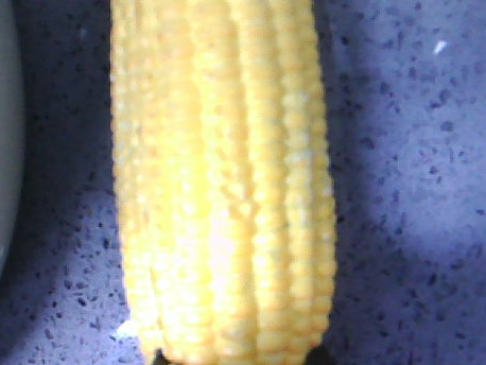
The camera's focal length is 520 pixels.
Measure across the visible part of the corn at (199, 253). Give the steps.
Physical size ≈ 4.3 cm
Edges: (123, 257), (334, 248)
Size in the image = √((334 - 123)² + (257 - 248)²) = 211 px
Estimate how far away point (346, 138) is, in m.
0.129
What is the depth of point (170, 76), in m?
0.095
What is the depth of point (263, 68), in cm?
9.3
